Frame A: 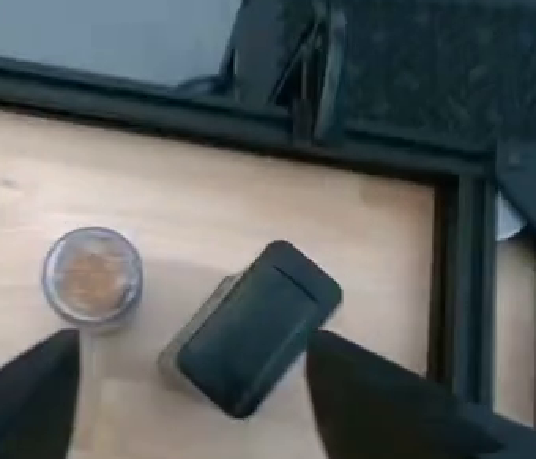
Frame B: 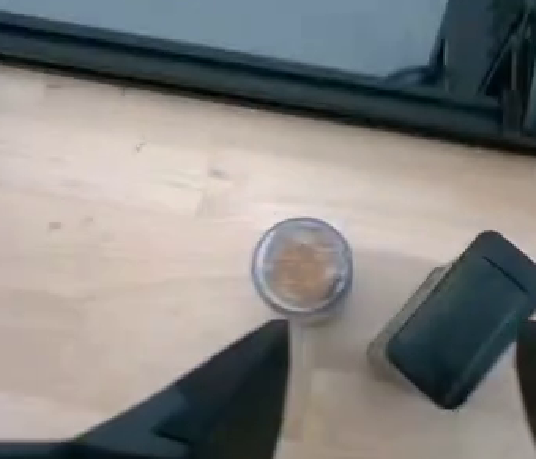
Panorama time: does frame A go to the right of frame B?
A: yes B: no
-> A
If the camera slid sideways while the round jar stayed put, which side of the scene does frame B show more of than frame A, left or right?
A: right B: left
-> B
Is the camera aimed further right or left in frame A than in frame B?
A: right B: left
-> A
